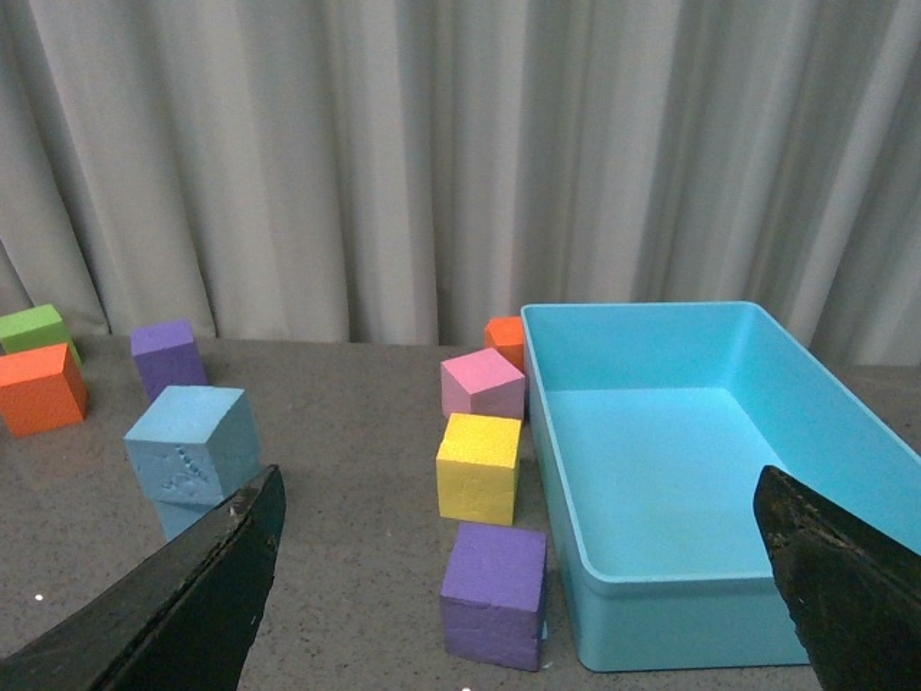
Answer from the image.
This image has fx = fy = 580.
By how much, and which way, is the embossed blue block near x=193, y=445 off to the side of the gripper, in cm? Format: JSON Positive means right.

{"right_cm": -18}

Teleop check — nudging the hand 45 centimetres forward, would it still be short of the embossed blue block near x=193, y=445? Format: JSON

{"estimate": false}

